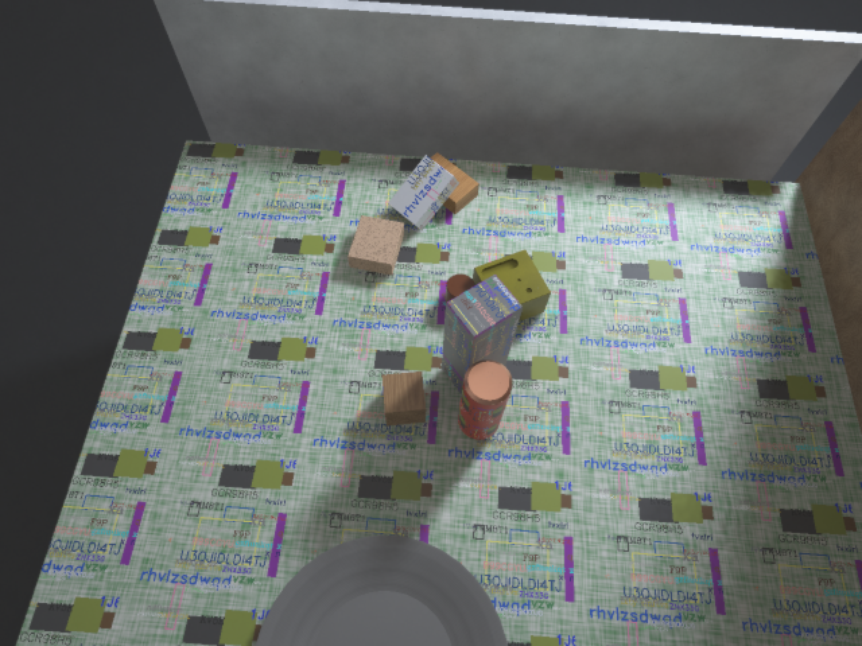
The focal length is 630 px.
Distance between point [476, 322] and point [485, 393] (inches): 3.1
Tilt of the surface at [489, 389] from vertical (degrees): 90
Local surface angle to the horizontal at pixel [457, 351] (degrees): 90
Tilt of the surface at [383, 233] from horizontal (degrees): 0
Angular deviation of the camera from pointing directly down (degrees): 27
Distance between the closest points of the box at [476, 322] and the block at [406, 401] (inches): 1.4
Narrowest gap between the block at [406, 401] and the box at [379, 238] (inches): 6.8
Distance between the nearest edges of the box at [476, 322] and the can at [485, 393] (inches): 0.4
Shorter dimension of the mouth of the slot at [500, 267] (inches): 0.6
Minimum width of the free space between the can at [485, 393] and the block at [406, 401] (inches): 1.6
